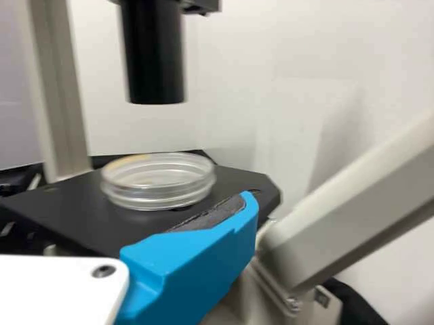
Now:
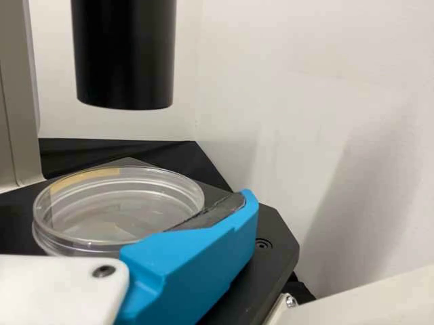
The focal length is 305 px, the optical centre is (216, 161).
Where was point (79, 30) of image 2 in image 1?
[129, 59]
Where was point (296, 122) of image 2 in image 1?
[284, 120]
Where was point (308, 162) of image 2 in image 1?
[296, 151]
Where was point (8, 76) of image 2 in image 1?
[66, 93]
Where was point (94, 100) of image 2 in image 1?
[138, 100]
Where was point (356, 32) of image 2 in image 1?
[322, 45]
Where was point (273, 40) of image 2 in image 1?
[262, 54]
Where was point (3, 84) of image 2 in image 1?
[63, 99]
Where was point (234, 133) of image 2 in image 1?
[236, 136]
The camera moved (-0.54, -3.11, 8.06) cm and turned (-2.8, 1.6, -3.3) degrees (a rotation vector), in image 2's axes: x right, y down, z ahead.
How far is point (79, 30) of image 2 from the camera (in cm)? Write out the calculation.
In image 1: (129, 59)
Lens distortion: small
With the camera's turn undone = (129, 59) rotated by (2.8, -1.6, 3.3) degrees = (125, 36)
Parallax in x = 125 - 79 = 46 px
Pixels from centre = 125 - 216 = -91 px
Depth = (focal length * move right - pixels from centre * move ahead) / parallax = (305 * (-0.54) - (-91) * 8.06) / 46 = (-164.7 - (-733.46)) / 46 = 568.76 / 46 = 12.4 cm
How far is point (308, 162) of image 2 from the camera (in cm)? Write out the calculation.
In image 1: (296, 151)
Lens distortion: small
With the camera's turn undone = (296, 151) rotated by (2.8, -1.6, 3.3) degrees = (288, 141)
Parallax in y = 141 - 162 = -21 px
Pixels from centre = 141 - 161 = -20 px
Depth = (focal length * move down - pixels from centre * move ahead) / parallax = (305 * (-3.11) - (-20) * 8.06) / (-21) = (-948.55 - (-161.2)) / (-21) = -787.35 / (-21) = 37.5 cm
